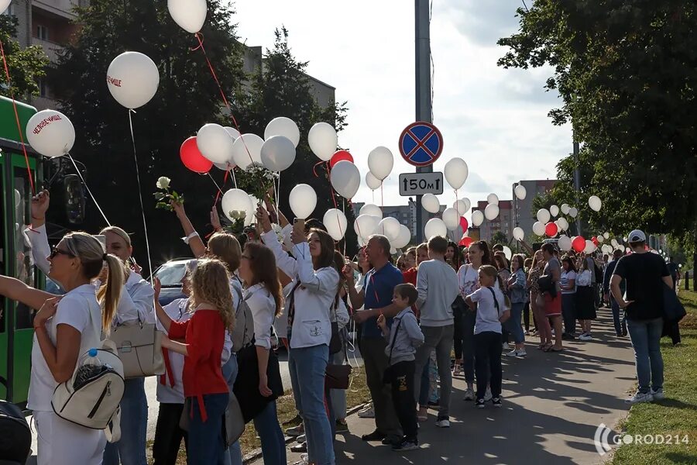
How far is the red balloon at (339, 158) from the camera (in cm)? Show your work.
Endpoints: (329, 162), (353, 157)
Real size: about 31.5 cm
Size in pixels = sqrt((353 - 329)^2 + (162 - 157)^2) = 25 px
Focal length: about 910 px
Depth = focal length * real size / size in pixels = 910 * 31.5 / 25 = 1146.6 cm
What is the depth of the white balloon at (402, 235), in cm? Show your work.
Endpoints: (407, 227), (395, 249)
Real size: about 36.3 cm
Size in pixels = sqrt((407 - 395)^2 + (249 - 227)^2) = 25 px
Depth = focal length * real size / size in pixels = 910 * 36.3 / 25 = 1321.3 cm
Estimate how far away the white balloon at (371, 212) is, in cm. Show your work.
Endpoints: (360, 209), (382, 213)
Real size: about 33.1 cm
Size in pixels = sqrt((382 - 360)^2 + (213 - 209)^2) = 22 px
Depth = focal length * real size / size in pixels = 910 * 33.1 / 22 = 1369.1 cm
